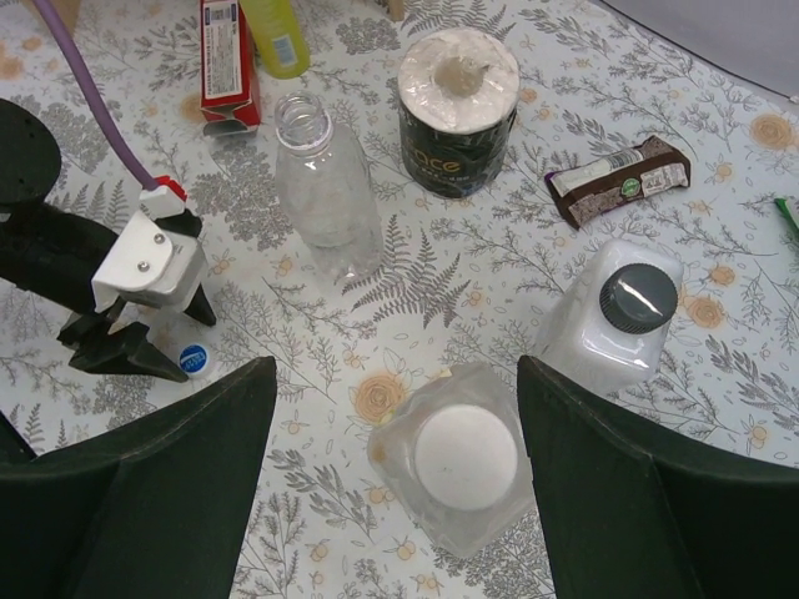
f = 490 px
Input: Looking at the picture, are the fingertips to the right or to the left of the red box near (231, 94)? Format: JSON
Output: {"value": "right"}
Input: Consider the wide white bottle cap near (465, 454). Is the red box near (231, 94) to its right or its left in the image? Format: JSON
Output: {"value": "left"}
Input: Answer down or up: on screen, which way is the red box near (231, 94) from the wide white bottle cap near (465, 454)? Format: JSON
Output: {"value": "up"}
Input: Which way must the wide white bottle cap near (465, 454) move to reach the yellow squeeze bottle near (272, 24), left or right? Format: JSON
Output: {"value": "left"}
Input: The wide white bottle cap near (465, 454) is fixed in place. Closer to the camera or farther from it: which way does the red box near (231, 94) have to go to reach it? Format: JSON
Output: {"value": "closer"}
